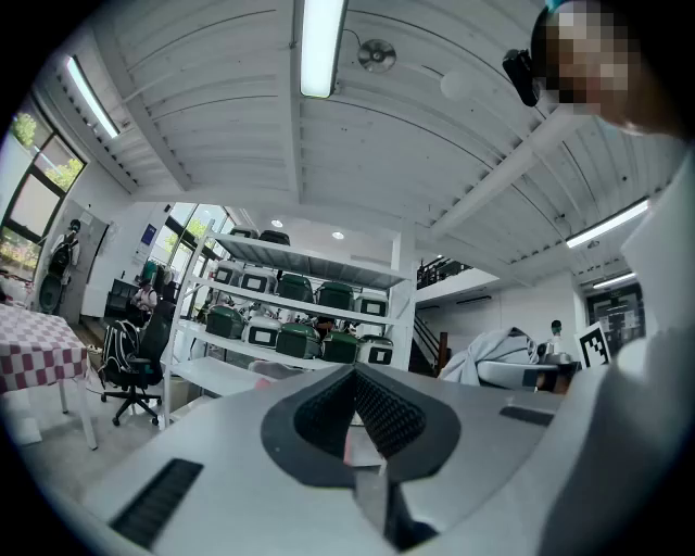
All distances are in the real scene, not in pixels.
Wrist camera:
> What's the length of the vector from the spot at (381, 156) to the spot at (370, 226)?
Straight-line distance, the spot at (381, 156) to the spot at (370, 226): 2.8ft.
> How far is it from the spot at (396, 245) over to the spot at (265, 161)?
Going straight from the spot at (396, 245) to the spot at (265, 161) covers 6.2ft.
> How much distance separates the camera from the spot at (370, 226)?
The spot at (370, 226) is at a depth of 6.7ft.
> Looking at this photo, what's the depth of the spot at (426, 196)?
The spot at (426, 196) lies at roughly 5.4ft from the camera.
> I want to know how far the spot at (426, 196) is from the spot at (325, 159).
Going straight from the spot at (426, 196) to the spot at (325, 159) covers 3.9ft.
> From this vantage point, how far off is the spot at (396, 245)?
Along the camera's viewing axis, the spot at (396, 245) is 6.7ft out.
